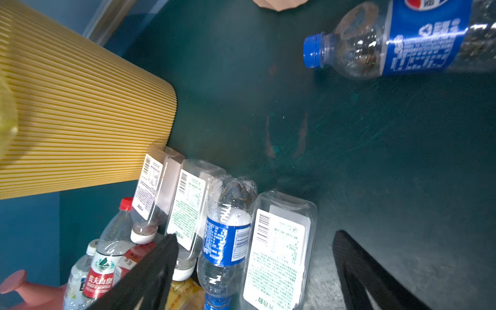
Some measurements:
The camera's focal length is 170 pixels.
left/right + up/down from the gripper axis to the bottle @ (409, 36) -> 120 mm to the right; 95 mm up
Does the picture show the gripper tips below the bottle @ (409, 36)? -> yes
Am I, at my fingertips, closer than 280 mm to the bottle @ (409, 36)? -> yes
